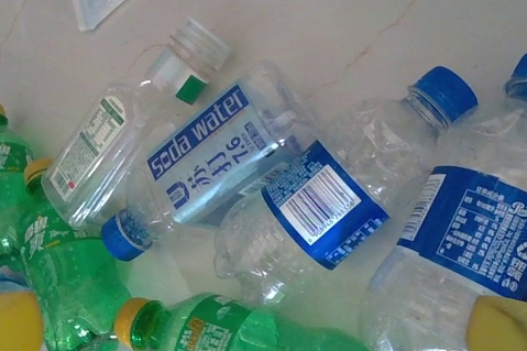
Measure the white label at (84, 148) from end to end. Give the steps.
Physical size ~ 7.7 cm
Edge pixels: (55, 189), (120, 102)
Apparent size = sqrt((120 - 55)**2 + (189 - 102)**2) = 109 px
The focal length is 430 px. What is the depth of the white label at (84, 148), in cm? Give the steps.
Depth = focal length * physical size / apparent size = 430 * 7.7 / 109 = 30.4 cm
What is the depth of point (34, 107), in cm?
42.5
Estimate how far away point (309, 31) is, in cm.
29.3
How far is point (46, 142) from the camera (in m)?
0.405
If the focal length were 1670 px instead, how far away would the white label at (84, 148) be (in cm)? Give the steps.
Depth = focal length * physical size / apparent size = 1670 * 7.7 / 109 = 118.0 cm
